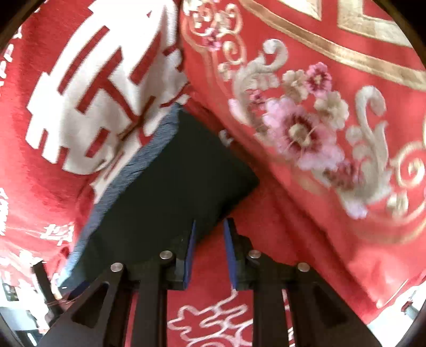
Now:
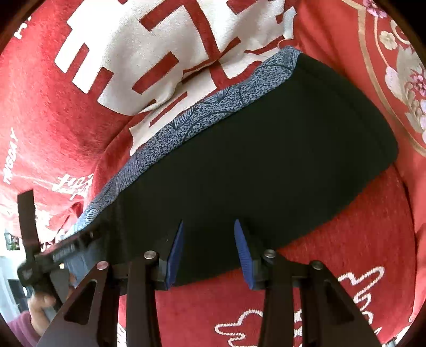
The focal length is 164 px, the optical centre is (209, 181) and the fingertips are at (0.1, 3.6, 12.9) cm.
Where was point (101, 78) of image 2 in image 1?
[62, 153]
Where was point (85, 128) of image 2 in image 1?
[58, 188]
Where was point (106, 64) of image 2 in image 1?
[63, 143]
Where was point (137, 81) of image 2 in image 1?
[86, 150]
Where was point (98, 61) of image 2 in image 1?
[57, 141]
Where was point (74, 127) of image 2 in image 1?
[50, 188]
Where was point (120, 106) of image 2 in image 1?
[79, 169]
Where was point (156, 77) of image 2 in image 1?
[98, 145]
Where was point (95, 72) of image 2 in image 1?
[57, 150]
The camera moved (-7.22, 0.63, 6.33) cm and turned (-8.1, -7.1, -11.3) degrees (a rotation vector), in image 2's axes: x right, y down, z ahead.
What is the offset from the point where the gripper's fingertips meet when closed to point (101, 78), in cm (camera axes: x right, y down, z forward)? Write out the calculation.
In image 1: (62, 153)
Lens distortion: too large to triangulate
Depth: about 13.6 cm
Right of the camera: about -13.0 cm
Down from the camera: about -12.5 cm
Offset = (right, down, depth) - fingertips = (-13.0, -12.5, 13.6) - (0.1, 3.6, 12.9) = (-13.1, -16.1, 0.7) cm
Is that point where the fingertips would close? no
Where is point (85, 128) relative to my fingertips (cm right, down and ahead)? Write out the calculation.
In image 1: (58, 188)
Lens distortion: too large to triangulate
Depth: about 19.0 cm
Right of the camera: about -19.3 cm
Down from the camera: about -8.3 cm
Offset = (right, down, depth) - fingertips = (-19.3, -8.3, 19.0) - (0.1, 3.6, 12.9) = (-19.4, -11.9, 6.1) cm
Is that point where the fingertips would close? no
